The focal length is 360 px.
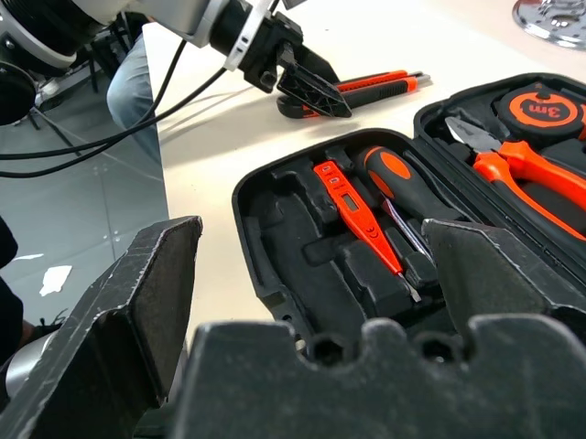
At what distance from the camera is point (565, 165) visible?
23.3 centimetres

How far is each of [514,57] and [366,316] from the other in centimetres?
33.0

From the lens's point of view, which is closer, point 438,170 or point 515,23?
point 438,170

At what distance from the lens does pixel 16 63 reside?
281mm

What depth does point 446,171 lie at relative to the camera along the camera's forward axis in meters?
0.241

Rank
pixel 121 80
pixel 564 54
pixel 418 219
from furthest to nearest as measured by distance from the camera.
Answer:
1. pixel 121 80
2. pixel 564 54
3. pixel 418 219

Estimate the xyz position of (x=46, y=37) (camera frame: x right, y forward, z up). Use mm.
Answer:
(-183, 271, 135)

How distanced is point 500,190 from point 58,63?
0.337 meters

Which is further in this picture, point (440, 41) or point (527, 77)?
point (440, 41)

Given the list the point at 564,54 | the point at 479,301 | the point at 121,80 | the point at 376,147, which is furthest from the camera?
the point at 121,80

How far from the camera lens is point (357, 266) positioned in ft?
0.683

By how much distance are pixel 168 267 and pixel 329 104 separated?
0.963ft

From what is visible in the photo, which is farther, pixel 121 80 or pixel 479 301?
pixel 121 80

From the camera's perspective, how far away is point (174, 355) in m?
0.074

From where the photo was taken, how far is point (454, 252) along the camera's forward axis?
0.086 m

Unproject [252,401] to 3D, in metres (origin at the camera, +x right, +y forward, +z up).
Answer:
(-0.004, 0.041, -0.021)

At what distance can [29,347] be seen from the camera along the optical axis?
0.365 metres

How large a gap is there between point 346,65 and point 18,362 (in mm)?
457

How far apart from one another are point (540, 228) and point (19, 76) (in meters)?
0.376

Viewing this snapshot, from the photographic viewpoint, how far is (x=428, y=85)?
1.177 feet

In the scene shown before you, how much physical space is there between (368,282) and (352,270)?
1.2 cm

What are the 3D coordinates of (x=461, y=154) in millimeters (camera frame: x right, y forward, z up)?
(119, 254, 44)

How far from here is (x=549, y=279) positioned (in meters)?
0.062
